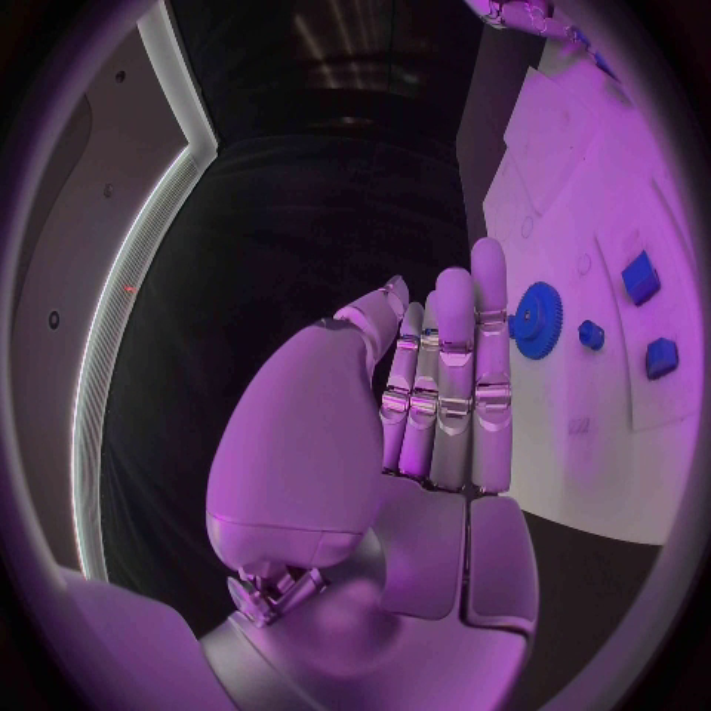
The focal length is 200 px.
Taking the gear at (x=536, y=317) as the reference, the spot at pixel (x=194, y=224) is farther away by 68.9 cm.
From the viewpoint of this photo, the spot at pixel (x=368, y=174) is 81.8 cm away.
The spot at pixel (x=354, y=138) has a depth from the camera of 87.3 cm.
From the spot at pixel (x=406, y=225) to the gear at (x=536, y=317) it is 72.8 cm.
